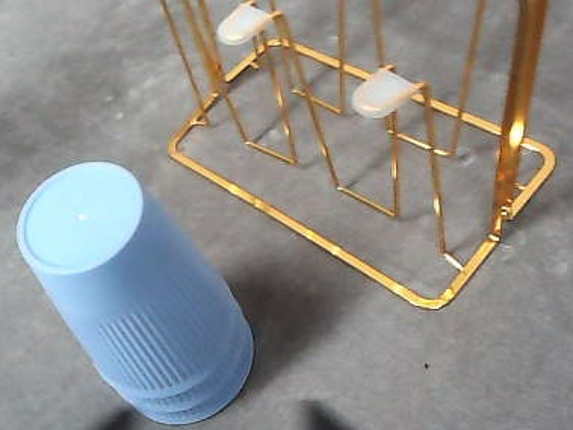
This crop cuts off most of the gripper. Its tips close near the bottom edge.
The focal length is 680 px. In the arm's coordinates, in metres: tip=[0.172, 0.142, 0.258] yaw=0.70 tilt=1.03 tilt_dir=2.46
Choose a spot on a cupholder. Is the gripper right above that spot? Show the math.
Cupholder: pixel (517, 68)
Going straight down, the gripper lands: below the image
Error right in the image ~ 0.102 m
Error up in the image ~ 0.191 m
Image right, in the arm's axes = (cos(yaw), sin(yaw)) = (cos(0.70), sin(0.70)) = (0.765, 0.644)
Image up, in the arm's axes = (-sin(yaw), cos(yaw)) = (-0.644, 0.765)
Move = error right * image right + error up * image up = 0.102 * (0.765, 0.644) + 0.191 * (-0.644, 0.765) = (-0.045, 0.212) m
Target = tip + move = (0.172, 0.142) + (-0.045, 0.212) = (0.127, 0.354) m
Distance to move = sqrt((-0.045)**2 + 0.212**2) = 0.217 m
Lined up (within 0.02 m)? 0.217 >= 0.02, so no
